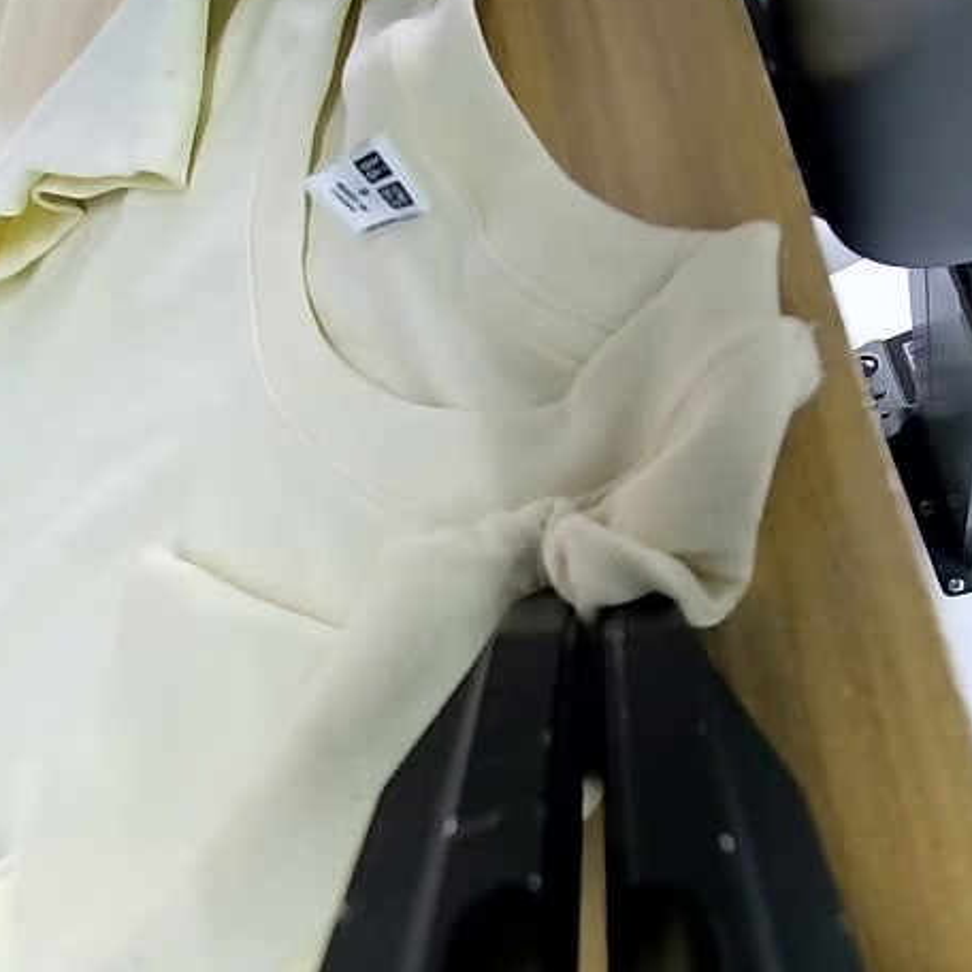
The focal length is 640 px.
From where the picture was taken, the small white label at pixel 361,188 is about 14 cm away.
